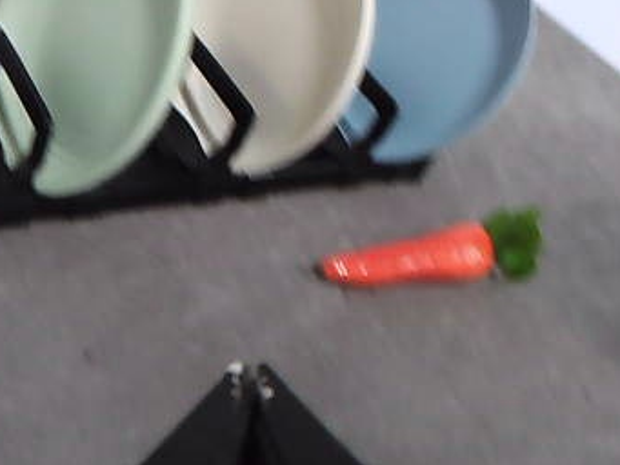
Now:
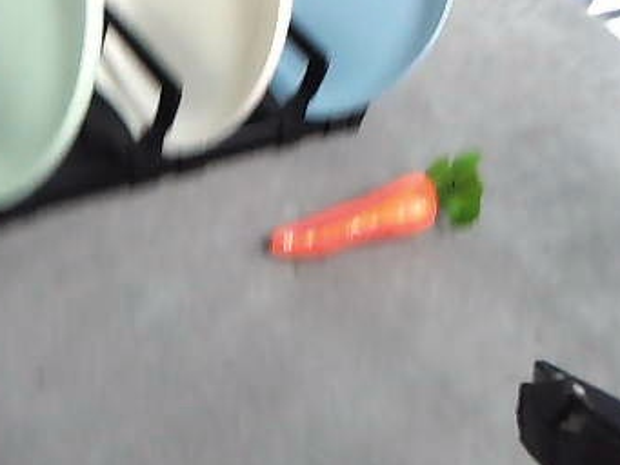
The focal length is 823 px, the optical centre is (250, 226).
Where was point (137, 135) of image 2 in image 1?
[207, 151]
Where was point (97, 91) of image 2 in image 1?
[173, 110]
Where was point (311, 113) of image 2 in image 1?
[375, 156]
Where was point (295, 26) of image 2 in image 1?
[369, 77]
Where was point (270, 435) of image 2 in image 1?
hidden
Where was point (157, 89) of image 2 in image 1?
[229, 117]
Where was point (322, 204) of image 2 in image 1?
[376, 241]
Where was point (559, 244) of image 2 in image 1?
[613, 310]
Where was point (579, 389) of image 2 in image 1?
on the gripper
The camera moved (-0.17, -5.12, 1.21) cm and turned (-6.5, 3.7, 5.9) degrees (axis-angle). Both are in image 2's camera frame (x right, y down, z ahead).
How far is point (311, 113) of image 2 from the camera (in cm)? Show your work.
Same point in image 1: (375, 156)
Lens distortion: small
Without the rotation = (375, 156) rotated by (6.5, -3.7, -5.9) degrees = (310, 52)
Parallax in y = 52 - 113 = -61 px
Pixels from centre = 52 - 226 = -174 px
Depth = (focal length × move down - pixels from centre × move ahead) / parallax = (823 × (-5.12) - (-174) × 1.21) / (-61) = (-4213.76 - (-210.54)) / (-61) = -4003.22 / (-61) = 65.6 cm
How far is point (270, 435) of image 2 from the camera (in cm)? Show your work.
Same point in image 1: hidden, so can't triangulate
Depth by eye ≈ 46.5 cm
